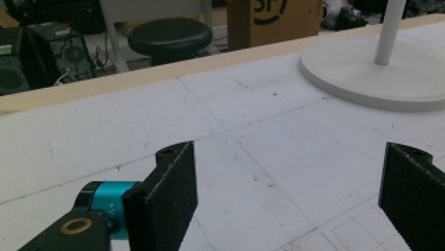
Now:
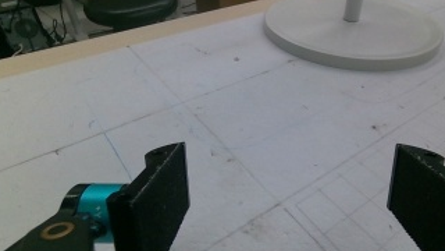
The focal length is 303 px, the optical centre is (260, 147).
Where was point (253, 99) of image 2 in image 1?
[291, 132]
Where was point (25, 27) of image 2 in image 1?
[73, 53]
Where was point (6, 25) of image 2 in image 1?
[57, 51]
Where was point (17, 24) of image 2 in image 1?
[67, 50]
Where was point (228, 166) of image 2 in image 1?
[269, 191]
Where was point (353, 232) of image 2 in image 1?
out of view
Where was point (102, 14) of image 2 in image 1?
[143, 45]
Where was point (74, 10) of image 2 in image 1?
[116, 39]
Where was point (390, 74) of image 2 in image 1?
[419, 115]
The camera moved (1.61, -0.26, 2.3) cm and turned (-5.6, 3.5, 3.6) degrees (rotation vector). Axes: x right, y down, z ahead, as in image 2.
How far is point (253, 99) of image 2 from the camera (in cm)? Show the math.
In image 1: (291, 132)
Lens distortion: small
Without the rotation = (291, 132) rotated by (5.6, -3.5, -3.6) degrees = (271, 101)
Parallax in x = 271 - 253 = 18 px
Pixels from centre = 271 - 260 = 11 px
Depth = (focal length · move right - pixels from centre · move ahead) / parallax = (303 · 1.61 - 11 · 2.3) / 18 = (487.83 - 25.3) / 18 = 462.53 / 18 = 25.7 cm
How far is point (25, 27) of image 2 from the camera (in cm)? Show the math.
In image 1: (73, 53)
Lens distortion: small
Without the rotation = (73, 53) rotated by (5.6, -3.5, -3.6) degrees = (32, 28)
Parallax in x = 32 - 25 = 7 px, too small to triangulate
Depth ≈ 129.7 cm
